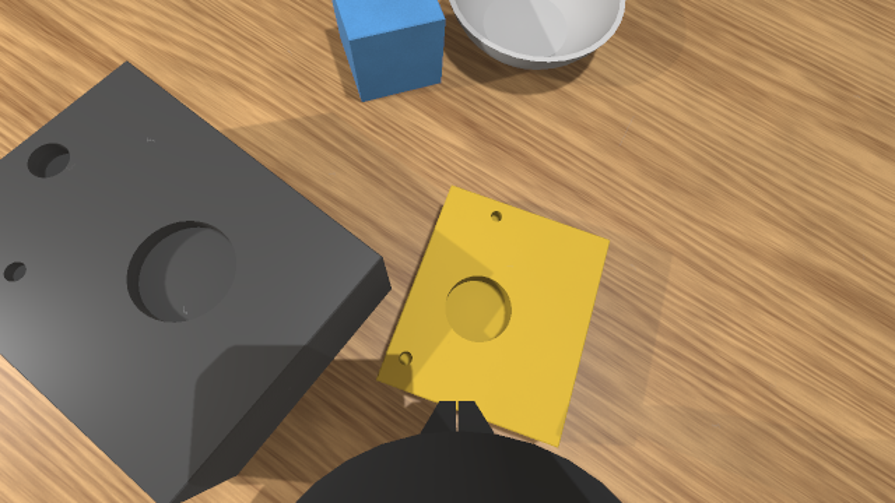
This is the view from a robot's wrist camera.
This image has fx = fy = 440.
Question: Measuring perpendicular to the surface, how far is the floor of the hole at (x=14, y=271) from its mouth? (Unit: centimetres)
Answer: 0.4 cm

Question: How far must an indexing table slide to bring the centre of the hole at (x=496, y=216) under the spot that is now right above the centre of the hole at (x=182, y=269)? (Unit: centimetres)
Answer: 12.5 cm

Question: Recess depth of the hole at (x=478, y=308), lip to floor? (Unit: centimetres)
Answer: 1.0 cm

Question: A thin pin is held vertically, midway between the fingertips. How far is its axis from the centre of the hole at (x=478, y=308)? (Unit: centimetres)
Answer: 4.4 cm

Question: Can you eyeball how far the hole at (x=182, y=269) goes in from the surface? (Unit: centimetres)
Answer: 0.7 cm

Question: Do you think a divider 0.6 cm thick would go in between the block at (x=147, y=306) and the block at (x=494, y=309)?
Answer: Yes

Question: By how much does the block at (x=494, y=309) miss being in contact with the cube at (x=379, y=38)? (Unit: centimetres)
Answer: 7.5 cm

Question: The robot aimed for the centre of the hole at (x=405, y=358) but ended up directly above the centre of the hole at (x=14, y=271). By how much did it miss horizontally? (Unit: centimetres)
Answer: 13.9 cm

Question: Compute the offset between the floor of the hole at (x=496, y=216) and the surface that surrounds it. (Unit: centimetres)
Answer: 0.6 cm

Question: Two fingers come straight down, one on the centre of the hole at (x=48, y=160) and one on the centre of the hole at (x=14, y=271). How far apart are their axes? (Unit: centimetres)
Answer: 4.4 cm

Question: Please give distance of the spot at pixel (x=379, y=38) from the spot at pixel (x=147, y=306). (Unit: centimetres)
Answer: 15.2 cm

